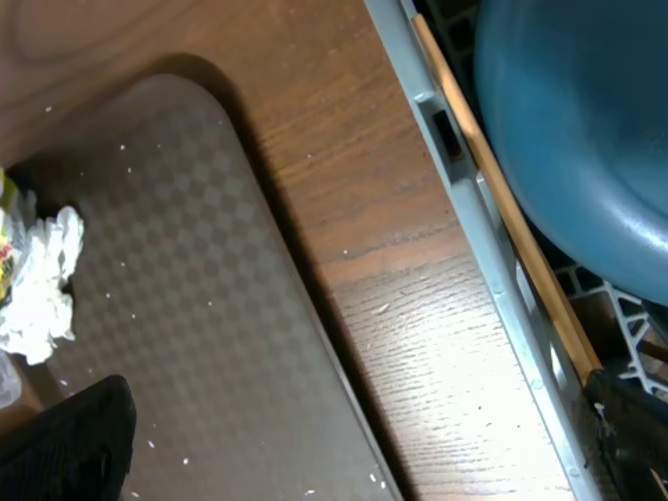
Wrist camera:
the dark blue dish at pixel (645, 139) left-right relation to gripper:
right
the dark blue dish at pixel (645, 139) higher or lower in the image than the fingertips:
higher
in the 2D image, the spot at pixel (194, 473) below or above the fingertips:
below
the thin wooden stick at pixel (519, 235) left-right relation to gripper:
right
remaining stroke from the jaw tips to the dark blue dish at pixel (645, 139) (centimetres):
6.4
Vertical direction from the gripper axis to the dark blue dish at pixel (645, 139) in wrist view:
up
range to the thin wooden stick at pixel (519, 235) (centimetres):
17.7
